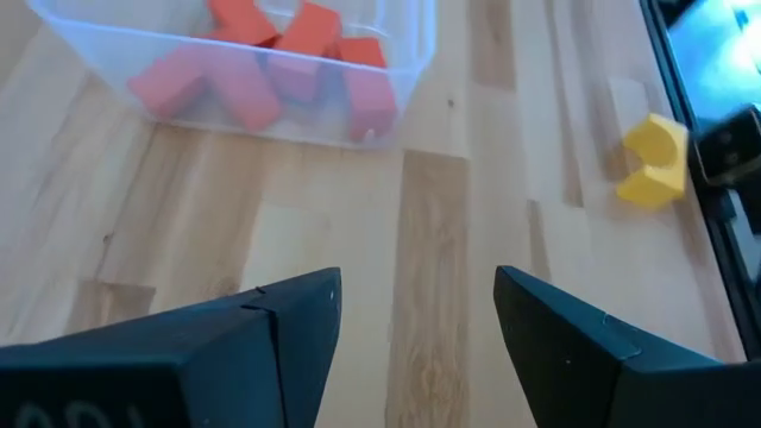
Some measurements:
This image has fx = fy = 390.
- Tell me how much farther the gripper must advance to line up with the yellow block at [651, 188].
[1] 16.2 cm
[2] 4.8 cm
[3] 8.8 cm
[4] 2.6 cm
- 1
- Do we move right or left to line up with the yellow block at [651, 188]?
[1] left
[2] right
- 2
